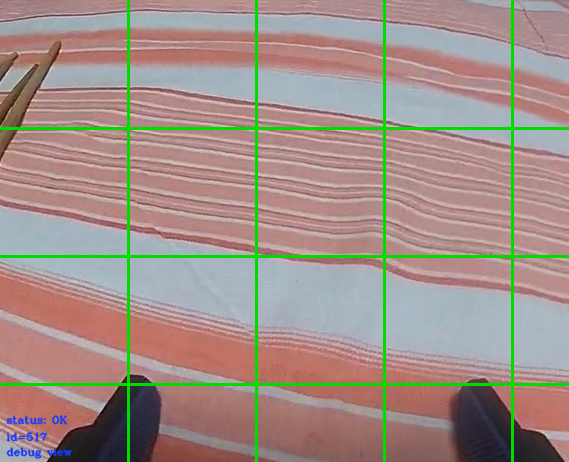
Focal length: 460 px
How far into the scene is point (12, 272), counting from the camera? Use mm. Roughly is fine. 144
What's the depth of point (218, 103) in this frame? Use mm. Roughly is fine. 205
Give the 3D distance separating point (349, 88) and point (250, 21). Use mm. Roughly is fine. 100
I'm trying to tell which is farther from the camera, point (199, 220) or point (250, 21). point (250, 21)
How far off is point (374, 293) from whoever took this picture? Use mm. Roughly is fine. 137
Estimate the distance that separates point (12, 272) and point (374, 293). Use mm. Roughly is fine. 125
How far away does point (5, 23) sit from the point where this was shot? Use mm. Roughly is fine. 309
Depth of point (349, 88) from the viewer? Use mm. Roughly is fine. 212
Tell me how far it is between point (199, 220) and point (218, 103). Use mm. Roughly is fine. 72
